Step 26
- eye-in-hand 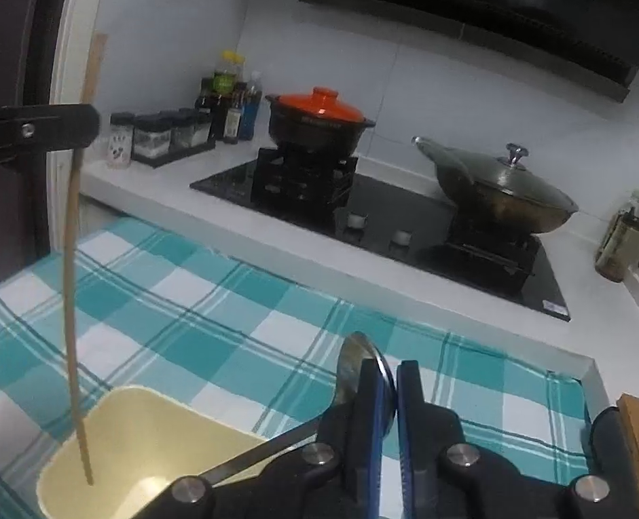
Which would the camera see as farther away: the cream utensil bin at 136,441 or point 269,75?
point 269,75
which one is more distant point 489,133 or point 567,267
point 489,133
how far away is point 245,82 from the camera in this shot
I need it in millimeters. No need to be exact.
~1064 mm
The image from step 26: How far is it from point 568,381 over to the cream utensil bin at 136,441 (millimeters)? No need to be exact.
~601 mm
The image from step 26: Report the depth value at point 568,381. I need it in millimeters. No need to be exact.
~553 mm
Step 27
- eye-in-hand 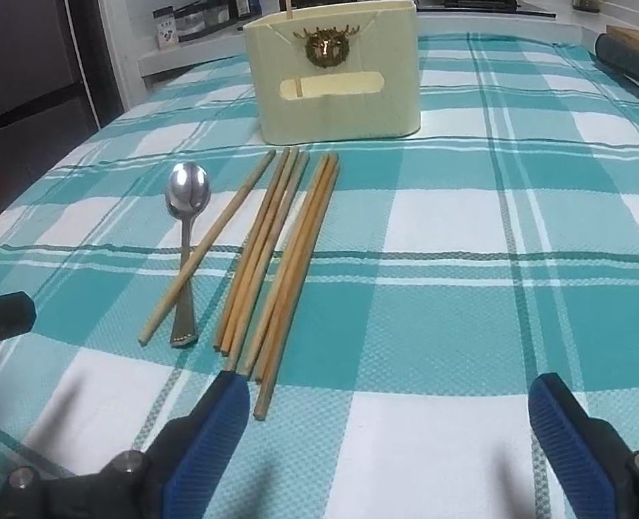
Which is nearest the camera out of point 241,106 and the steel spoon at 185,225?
the steel spoon at 185,225
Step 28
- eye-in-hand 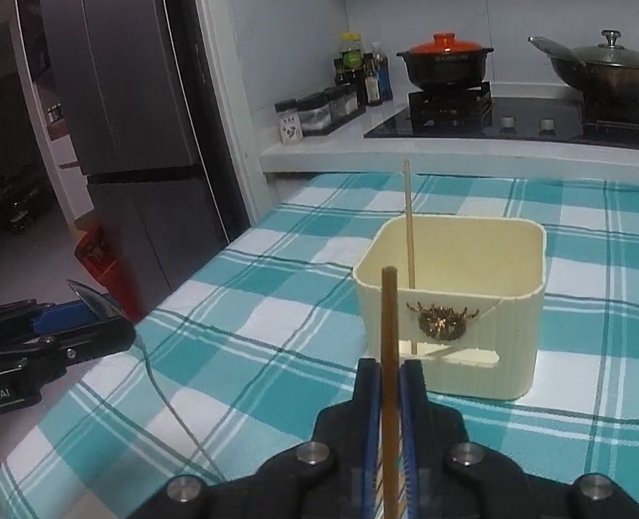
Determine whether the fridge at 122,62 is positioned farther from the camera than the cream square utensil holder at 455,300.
yes
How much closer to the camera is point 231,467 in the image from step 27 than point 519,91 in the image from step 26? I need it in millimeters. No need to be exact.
774 mm
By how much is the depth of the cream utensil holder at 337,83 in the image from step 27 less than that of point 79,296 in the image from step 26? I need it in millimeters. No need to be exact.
165 mm
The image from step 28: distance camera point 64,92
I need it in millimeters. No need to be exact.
~1326 mm
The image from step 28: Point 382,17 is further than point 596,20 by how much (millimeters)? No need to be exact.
~351 mm
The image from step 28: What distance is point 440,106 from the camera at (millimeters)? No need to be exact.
~963 mm
